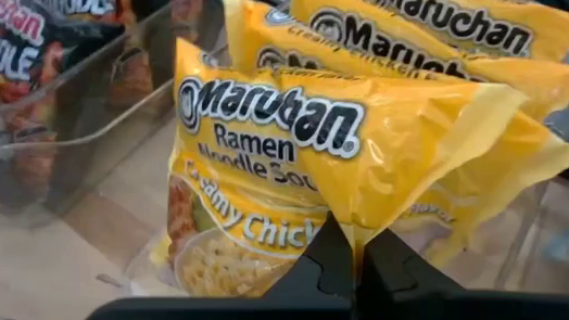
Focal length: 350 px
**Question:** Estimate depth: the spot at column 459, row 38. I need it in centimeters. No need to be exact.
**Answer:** Depth: 17 cm.

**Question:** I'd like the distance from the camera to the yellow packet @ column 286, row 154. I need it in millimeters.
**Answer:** Somewhere near 109 mm.

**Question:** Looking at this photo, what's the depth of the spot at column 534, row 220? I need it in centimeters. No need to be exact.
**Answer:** It's 23 cm away.

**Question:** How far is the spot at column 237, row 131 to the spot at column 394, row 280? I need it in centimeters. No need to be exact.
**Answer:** Roughly 7 cm.

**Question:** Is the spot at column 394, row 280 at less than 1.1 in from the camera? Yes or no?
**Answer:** No.

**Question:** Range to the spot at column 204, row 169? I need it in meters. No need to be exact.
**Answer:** Close to 0.13 m.

